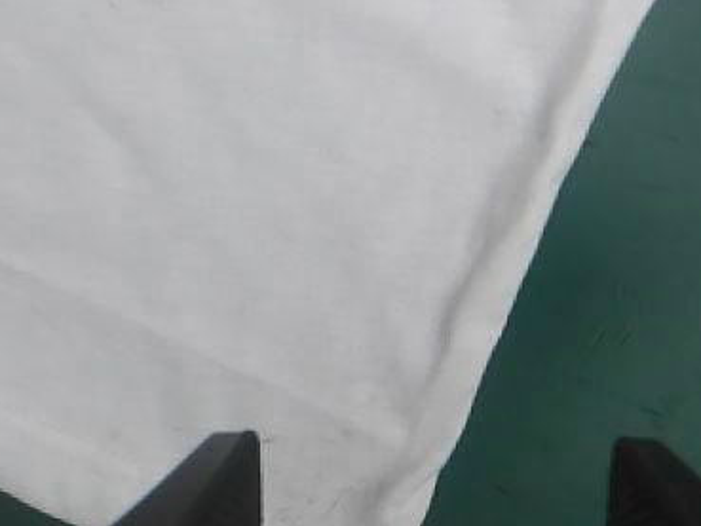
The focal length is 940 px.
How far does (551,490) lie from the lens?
229mm

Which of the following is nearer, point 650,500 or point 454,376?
point 650,500

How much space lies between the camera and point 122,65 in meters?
0.226

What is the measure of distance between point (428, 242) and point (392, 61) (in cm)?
4.3

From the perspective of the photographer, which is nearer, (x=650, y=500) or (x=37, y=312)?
(x=650, y=500)

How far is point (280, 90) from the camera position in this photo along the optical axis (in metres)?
0.222

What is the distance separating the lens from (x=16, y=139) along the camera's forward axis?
9.18 inches

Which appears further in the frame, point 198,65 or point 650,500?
point 198,65

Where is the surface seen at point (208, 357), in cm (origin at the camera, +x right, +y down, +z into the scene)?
(-3.5, 2.4, 23.7)

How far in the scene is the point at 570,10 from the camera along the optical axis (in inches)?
8.20

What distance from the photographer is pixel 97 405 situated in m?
0.243

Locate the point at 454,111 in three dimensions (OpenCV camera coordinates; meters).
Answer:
(0.024, -0.035, 0.215)

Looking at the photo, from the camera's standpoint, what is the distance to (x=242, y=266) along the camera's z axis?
0.758 feet

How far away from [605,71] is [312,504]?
12.8cm

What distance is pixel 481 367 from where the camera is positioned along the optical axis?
224mm

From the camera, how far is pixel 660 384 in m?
0.221

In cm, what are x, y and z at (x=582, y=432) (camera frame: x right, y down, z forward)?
(5.6, 4.1, 22.5)

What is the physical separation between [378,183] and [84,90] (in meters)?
0.073

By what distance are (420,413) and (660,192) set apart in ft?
0.255

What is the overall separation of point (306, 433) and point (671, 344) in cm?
9.2

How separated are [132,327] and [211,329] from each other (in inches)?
0.79
